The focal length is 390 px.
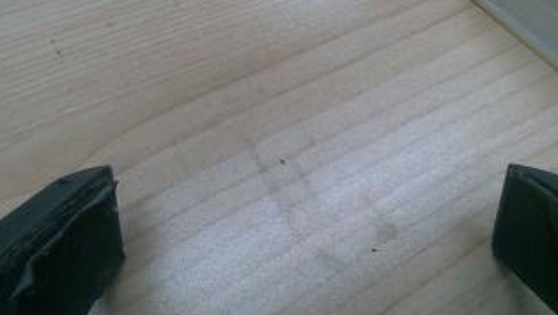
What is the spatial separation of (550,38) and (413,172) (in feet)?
0.21

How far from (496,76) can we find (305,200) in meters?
0.07

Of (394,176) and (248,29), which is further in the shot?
(248,29)

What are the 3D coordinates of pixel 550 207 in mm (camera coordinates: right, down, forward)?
(48, 9, 69)

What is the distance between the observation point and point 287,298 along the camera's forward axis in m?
0.09

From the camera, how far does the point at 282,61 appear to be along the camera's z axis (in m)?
0.12

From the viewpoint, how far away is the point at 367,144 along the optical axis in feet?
0.36

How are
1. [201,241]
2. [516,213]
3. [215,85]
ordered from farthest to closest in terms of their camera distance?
[215,85] > [201,241] > [516,213]

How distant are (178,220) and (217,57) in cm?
5.4

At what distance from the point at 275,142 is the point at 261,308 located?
0.147 feet

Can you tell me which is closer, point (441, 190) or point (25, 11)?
point (441, 190)

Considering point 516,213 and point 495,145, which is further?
point 495,145

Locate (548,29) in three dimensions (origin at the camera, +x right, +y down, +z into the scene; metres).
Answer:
(0.082, -0.039, 0.120)

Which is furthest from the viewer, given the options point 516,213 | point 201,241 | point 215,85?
point 215,85

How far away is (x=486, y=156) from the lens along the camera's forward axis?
110 mm

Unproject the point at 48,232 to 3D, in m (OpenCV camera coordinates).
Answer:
(-0.038, 0.013, 0.062)

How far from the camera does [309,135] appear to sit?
0.11m

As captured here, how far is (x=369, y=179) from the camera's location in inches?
4.18

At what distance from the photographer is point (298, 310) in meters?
0.09

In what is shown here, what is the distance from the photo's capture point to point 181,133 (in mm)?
111

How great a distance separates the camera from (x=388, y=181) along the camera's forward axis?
106 millimetres

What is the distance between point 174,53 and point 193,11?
0.063 ft
